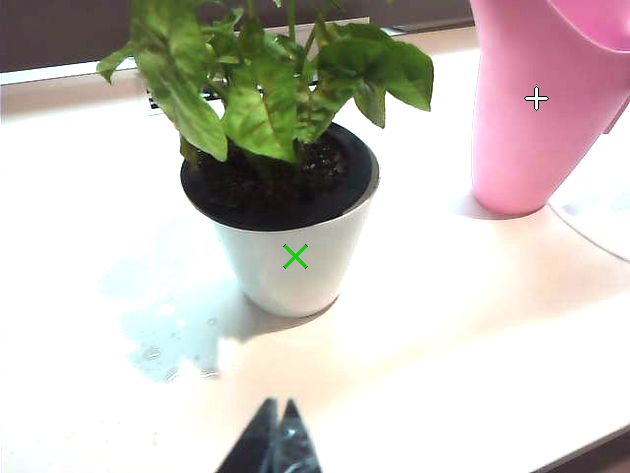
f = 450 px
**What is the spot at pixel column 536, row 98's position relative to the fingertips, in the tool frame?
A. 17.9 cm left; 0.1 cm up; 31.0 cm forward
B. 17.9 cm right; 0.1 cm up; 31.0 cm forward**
B

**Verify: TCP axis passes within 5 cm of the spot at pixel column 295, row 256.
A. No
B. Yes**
A

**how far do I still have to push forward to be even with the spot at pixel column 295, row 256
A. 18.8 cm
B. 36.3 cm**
A

